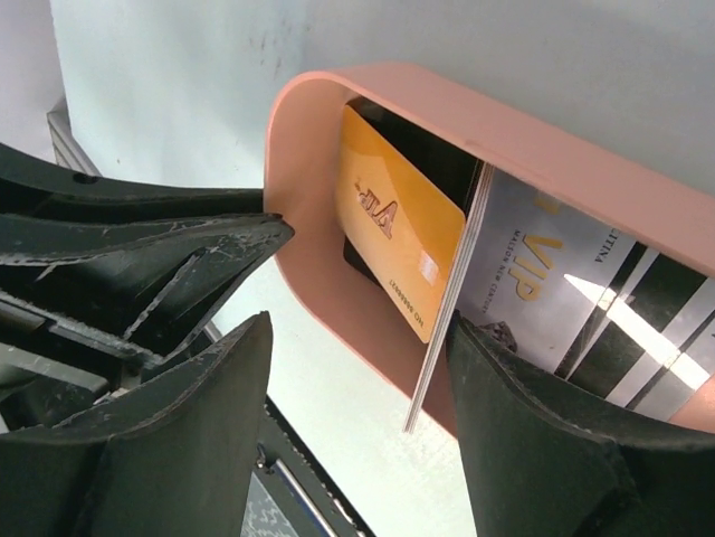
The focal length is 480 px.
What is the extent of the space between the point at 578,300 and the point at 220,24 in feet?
0.72

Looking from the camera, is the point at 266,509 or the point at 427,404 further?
the point at 266,509

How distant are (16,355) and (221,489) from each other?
0.422 ft

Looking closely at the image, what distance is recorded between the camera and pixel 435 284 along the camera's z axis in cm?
16.3

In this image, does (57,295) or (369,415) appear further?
(369,415)

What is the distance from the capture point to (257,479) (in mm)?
477

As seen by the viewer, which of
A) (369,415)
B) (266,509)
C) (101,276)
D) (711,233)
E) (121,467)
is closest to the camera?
(121,467)

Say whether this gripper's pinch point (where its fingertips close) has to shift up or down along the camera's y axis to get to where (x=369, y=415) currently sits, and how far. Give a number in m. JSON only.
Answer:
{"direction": "down", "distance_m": 0.071}

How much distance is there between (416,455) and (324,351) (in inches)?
3.21

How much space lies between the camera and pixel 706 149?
120 millimetres

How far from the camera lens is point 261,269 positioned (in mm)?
320

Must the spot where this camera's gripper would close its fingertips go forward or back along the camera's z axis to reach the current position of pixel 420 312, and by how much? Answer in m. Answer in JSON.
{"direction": "forward", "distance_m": 0.023}

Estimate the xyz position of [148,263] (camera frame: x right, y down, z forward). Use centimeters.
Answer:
(-8.1, -0.2, 18.8)

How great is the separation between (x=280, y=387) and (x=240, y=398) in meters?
0.27

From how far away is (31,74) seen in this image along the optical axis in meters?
0.50

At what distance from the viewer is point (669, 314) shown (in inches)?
5.35

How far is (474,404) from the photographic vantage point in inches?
4.45

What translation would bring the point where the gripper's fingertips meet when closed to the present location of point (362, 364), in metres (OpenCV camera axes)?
(0.003, 0.037, 0.124)

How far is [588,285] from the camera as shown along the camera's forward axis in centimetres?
14.8

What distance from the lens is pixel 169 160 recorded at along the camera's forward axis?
1.174 ft

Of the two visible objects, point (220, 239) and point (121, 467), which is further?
point (220, 239)

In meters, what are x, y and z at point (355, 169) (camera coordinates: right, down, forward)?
(-0.001, -0.039, 0.192)

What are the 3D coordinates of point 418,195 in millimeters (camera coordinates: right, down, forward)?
(20, -24, 162)

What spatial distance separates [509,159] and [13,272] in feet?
0.55

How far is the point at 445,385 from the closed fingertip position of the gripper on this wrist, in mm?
52

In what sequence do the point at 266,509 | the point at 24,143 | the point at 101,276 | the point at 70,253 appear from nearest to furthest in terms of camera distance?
the point at 70,253, the point at 101,276, the point at 266,509, the point at 24,143

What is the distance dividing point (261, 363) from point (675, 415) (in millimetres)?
127
